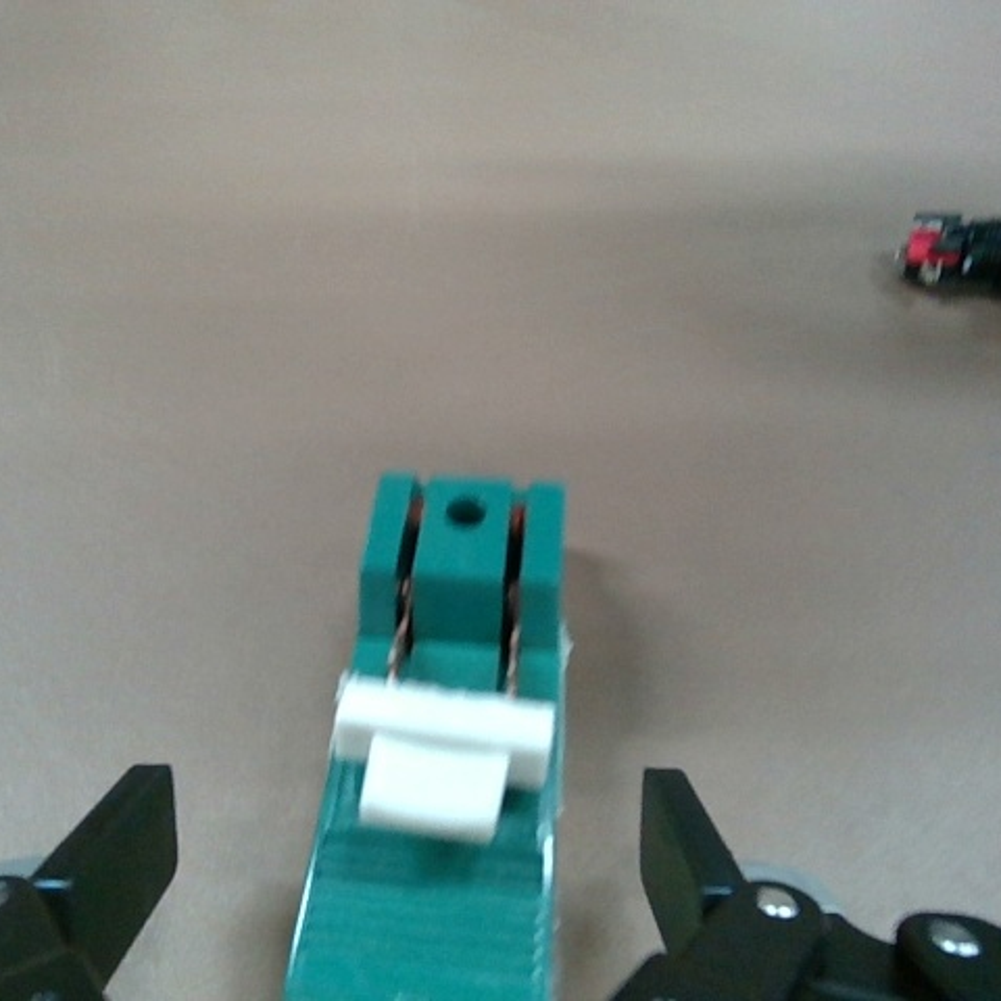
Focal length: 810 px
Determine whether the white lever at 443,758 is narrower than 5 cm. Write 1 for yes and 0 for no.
1
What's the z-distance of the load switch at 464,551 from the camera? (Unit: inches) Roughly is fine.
6 in.
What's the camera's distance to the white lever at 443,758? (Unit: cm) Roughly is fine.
14 cm.
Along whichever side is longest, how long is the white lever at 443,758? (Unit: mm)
38 mm.
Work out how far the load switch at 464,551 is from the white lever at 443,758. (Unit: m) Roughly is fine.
0.04 m.
